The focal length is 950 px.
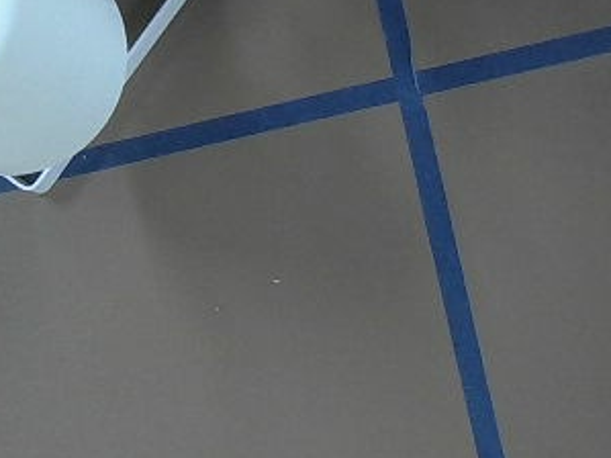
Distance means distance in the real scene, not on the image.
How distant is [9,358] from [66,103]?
15.0 centimetres

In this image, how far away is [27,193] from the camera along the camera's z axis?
38.2cm

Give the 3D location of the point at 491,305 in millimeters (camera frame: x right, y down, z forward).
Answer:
(72, 30, 369)

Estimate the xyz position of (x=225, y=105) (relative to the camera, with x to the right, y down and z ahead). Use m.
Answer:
(-0.032, -0.049, 0.380)

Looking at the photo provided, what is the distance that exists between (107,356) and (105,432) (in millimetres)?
30

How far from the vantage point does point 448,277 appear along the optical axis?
371 mm

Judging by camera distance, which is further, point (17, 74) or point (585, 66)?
point (585, 66)

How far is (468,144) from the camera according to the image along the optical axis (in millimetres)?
373

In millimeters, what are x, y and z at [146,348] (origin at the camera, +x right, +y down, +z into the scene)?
(-63, 48, 376)

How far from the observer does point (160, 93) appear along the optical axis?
1.252 ft

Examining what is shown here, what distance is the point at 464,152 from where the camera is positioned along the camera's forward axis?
1.224 ft

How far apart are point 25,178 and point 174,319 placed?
0.082m

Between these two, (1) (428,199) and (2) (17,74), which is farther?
(1) (428,199)

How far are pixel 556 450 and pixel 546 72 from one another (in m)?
0.147

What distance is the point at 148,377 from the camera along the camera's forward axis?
1.230ft

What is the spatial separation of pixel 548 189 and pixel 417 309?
6.9 centimetres

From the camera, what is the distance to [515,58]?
37.4 cm

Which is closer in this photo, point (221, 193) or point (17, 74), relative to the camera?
point (17, 74)

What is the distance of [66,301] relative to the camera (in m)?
0.378

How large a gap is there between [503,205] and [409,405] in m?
0.086

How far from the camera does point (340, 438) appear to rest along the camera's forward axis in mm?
369
